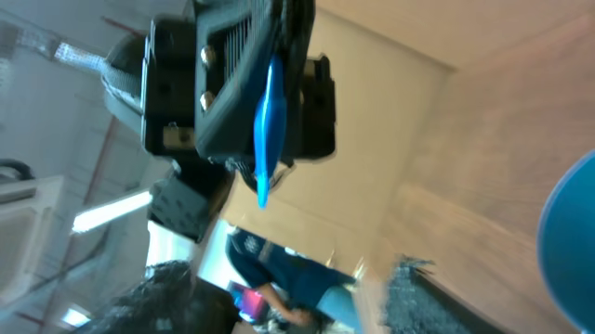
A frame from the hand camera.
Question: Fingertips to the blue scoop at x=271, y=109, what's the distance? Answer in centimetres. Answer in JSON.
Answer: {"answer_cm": 5.9}

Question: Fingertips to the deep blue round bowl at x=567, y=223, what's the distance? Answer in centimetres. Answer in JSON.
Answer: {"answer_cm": 32.5}

